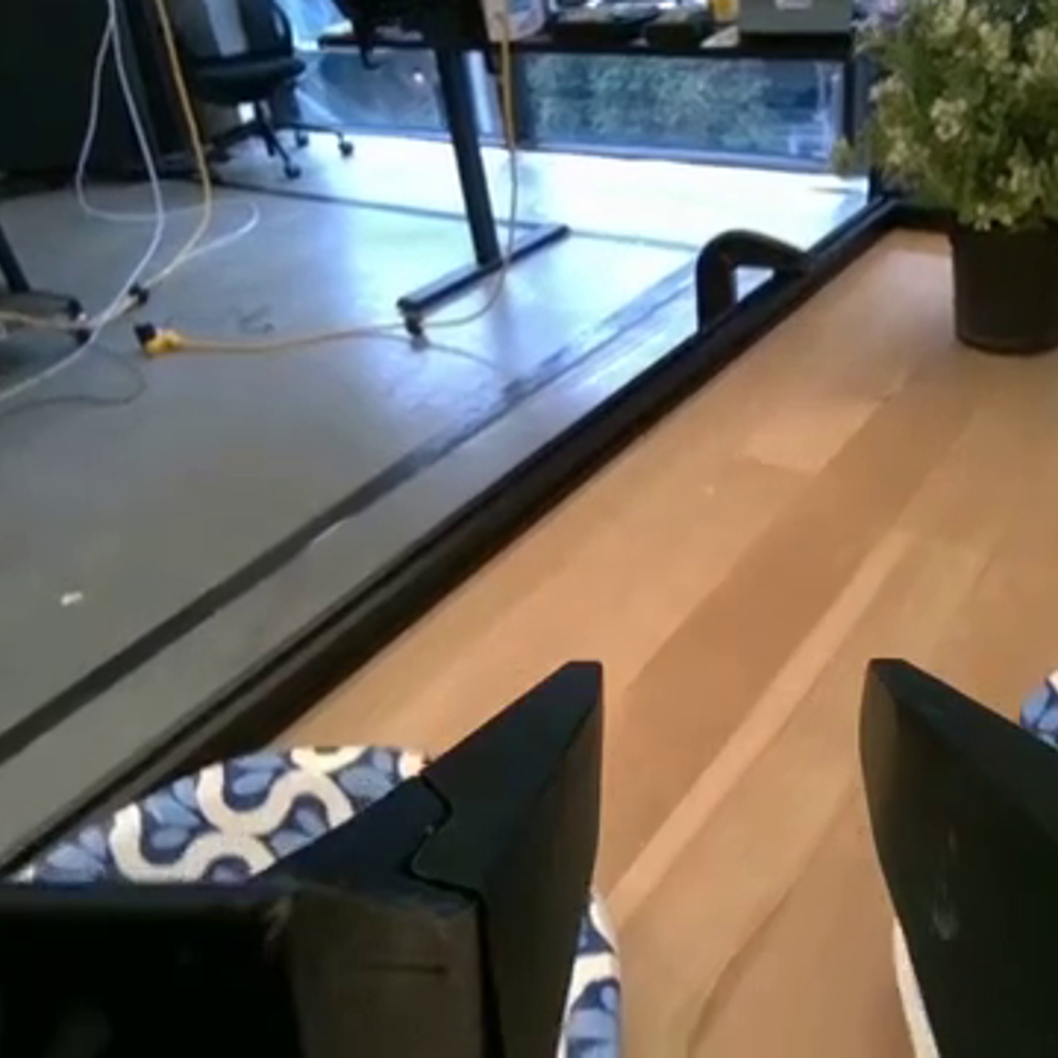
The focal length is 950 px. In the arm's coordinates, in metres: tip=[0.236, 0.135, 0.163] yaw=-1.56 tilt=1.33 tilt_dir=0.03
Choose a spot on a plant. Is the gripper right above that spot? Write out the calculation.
Plant: pixel (1050, 98)
Where the gripper would land: below the image
Gap right in the image: about 0.177 m
Gap up in the image: about 0.406 m
Image right, in the arm's axes = (cos(yaw), sin(yaw)) = (cos(-1.56), sin(-1.56)) = (0.011, -1.000)
Image up, in the arm's axes = (-sin(yaw), cos(yaw)) = (1.000, 0.011)
Move = gap right * image right + gap up * image up = 0.177 * (0.011, -1.000) + 0.406 * (1.000, 0.011) = (0.408, -0.173) m
Goal = tip + move = (0.236, 0.135) + (0.408, -0.173) = (0.644, -0.038) m
Length of the move = sqrt(0.408^2 + (-0.173)^2) = 0.443 m
Lined up (within 0.02 m)? 0.443 >= 0.02, so no
